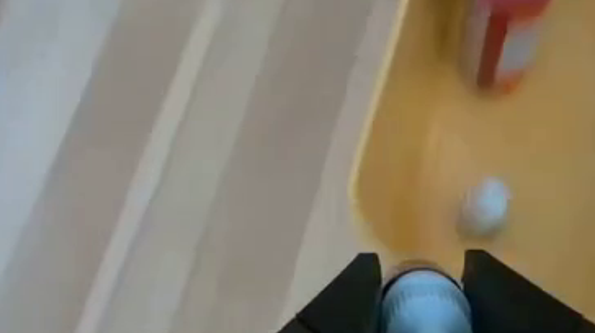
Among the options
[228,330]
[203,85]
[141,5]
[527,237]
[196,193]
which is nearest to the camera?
[527,237]

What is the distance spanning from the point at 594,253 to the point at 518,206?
3.8 cm

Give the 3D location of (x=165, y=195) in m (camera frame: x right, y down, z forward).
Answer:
(-0.063, 0.014, 0.273)

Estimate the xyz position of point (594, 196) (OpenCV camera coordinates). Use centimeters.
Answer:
(13.4, 1.3, 22.2)

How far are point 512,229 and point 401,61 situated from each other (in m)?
0.093

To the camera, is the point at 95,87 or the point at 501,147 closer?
the point at 501,147

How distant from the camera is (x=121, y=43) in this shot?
311 millimetres

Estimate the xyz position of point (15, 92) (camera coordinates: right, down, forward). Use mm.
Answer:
(-152, -40, 315)

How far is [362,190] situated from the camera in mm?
173

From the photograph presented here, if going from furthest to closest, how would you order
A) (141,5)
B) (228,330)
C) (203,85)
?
(141,5) → (203,85) → (228,330)

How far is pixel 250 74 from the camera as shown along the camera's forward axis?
286 mm

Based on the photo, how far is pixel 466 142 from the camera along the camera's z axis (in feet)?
0.798

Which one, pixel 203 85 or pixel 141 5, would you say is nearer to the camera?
pixel 203 85

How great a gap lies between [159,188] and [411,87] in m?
0.135

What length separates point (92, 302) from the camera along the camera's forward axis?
0.263 meters

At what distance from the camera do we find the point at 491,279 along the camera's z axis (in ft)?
0.275

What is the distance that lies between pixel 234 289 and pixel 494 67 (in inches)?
6.07

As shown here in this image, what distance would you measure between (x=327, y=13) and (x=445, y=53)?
7.0 centimetres

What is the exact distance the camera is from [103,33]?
1.036 feet

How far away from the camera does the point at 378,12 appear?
0.925ft

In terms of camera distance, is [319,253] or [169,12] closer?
[319,253]

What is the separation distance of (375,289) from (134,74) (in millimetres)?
250

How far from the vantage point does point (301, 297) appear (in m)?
0.241
